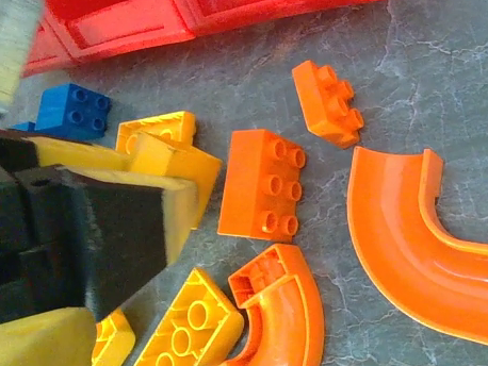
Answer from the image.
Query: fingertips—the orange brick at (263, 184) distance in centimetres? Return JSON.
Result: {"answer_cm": 9.4}
